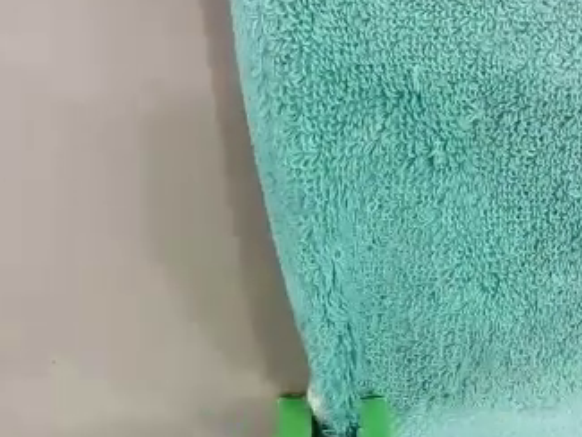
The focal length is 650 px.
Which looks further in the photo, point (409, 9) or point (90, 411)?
point (90, 411)

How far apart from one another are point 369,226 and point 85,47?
7.1 cm

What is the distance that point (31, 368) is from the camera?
0.149m

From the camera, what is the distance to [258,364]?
150 mm

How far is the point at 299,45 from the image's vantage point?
12.5 centimetres

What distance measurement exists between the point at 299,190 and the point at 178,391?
2.29 inches

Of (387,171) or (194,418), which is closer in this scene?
(387,171)

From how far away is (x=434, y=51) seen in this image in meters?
0.126

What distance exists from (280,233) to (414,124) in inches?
1.40

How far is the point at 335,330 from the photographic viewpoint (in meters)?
0.142

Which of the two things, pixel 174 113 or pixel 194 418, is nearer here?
pixel 174 113

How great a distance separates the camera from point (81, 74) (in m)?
0.130

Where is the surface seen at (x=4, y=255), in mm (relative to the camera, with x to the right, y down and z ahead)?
(-66, 8, 141)

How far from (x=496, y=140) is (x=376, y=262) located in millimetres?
36

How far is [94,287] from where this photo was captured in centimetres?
14.4

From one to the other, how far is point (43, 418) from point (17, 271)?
4.0 centimetres

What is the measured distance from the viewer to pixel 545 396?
150 millimetres

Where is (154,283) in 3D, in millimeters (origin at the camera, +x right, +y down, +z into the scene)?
(-31, 14, 144)

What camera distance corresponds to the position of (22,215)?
0.138 m

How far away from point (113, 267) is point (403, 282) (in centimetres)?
6.4

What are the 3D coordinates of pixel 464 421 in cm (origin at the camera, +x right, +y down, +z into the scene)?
(4.3, 5.0, 15.1)
